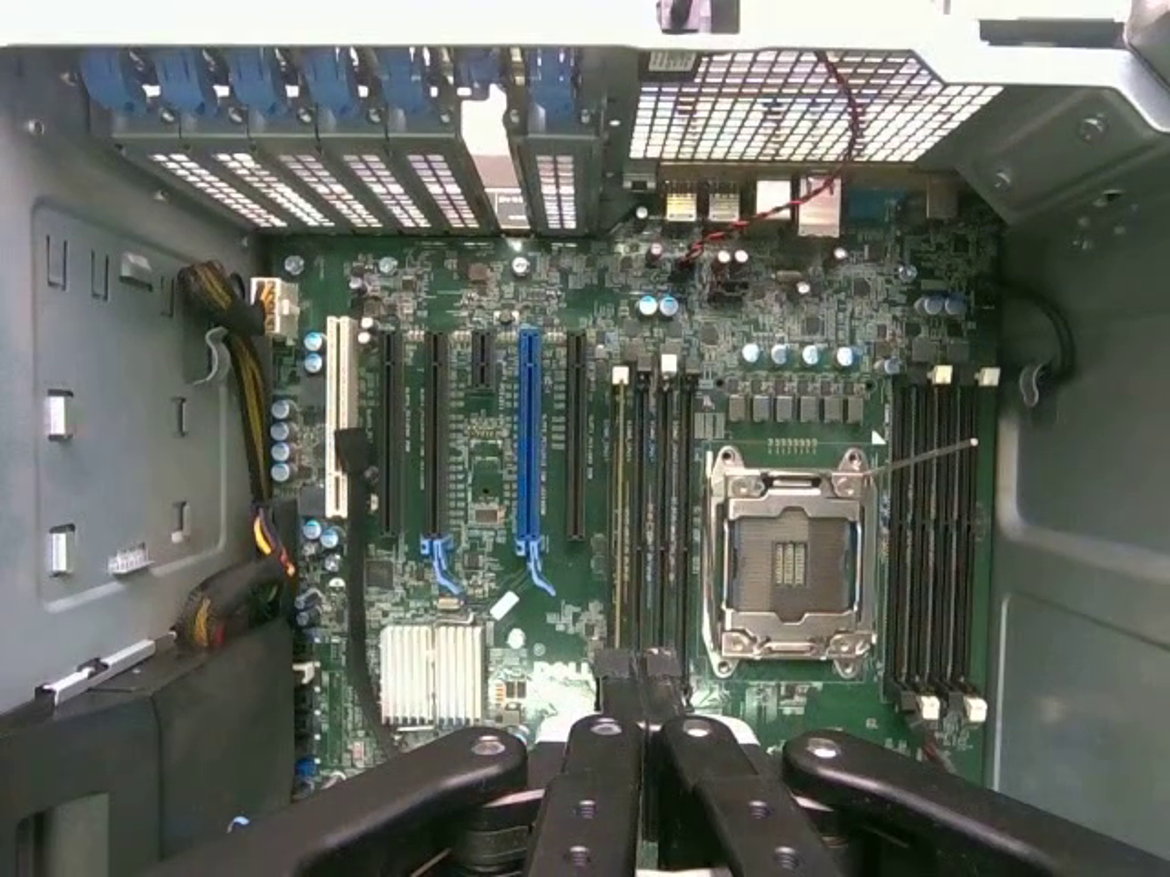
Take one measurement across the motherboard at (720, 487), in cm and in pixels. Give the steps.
Physical span ≈ 31.7 cm
Endpoints: (284, 495), (992, 483)
Span in the image = √((992 − 284)² + (495 − 483)²) = 708 px
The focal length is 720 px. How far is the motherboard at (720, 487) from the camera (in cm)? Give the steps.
Distance from the camera = focal length × physical span ÷ span in the image = 720 × 31.7 ÷ 708 = 32.2 cm
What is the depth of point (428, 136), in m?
0.21
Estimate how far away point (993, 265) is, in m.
0.32
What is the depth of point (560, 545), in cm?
32.1
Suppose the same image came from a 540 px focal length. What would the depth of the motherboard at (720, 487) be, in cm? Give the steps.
Distance from the camera = focal length × physical span ÷ span in the image = 540 × 31.7 ÷ 708 = 24.2 cm
